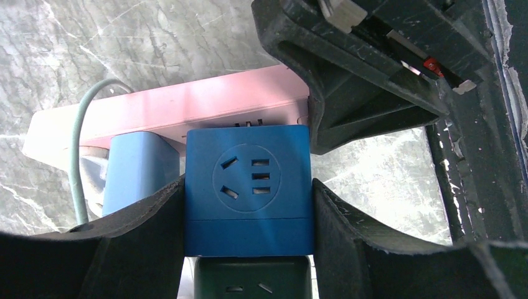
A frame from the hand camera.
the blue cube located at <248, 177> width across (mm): 56
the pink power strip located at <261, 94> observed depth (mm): 139
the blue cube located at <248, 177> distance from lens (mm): 120
